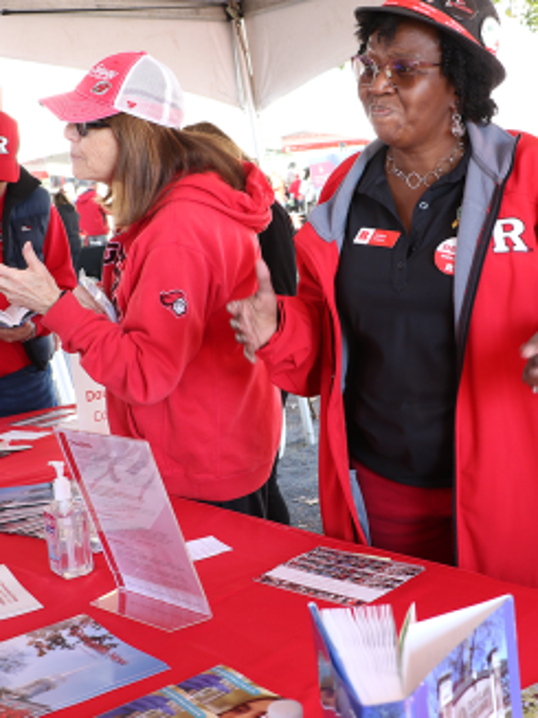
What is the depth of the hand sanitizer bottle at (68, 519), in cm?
165.7
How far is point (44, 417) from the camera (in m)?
3.03
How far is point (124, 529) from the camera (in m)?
1.45
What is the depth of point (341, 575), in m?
1.54
